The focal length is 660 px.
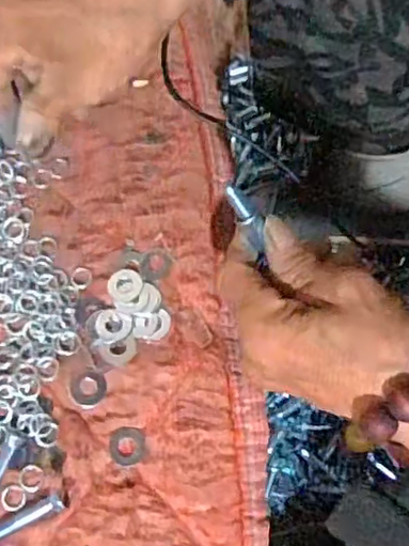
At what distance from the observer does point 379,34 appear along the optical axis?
49.5 cm

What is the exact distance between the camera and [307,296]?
1.122 feet

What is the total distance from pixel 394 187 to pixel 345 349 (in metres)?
0.434

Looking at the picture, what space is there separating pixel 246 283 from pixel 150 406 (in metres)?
0.096

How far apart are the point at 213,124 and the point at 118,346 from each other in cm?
16.3

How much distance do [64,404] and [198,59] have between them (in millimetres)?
250

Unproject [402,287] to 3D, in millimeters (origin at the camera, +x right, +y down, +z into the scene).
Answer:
(231, 19, 787)

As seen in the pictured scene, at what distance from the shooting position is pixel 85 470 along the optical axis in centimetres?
36.6

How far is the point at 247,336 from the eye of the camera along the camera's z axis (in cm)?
32.8

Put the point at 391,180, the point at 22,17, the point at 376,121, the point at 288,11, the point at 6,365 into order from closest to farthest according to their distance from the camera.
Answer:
the point at 22,17, the point at 6,365, the point at 288,11, the point at 376,121, the point at 391,180

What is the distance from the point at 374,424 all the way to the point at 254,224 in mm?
124

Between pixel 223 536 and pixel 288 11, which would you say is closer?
pixel 223 536

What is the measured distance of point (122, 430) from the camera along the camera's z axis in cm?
36.9

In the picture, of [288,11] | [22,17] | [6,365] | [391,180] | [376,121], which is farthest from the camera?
[391,180]

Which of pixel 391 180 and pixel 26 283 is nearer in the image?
pixel 26 283

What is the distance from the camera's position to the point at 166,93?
44.5 cm

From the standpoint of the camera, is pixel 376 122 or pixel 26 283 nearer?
pixel 26 283

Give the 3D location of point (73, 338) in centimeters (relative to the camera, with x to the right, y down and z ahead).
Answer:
(-7.8, 3.9, 38.7)

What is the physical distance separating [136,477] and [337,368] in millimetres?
132

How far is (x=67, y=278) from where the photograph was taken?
401mm

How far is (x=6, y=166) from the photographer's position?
1.385 feet

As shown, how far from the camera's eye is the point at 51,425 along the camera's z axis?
1.201 feet

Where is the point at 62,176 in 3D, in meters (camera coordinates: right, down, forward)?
(-0.091, -0.061, 0.426)
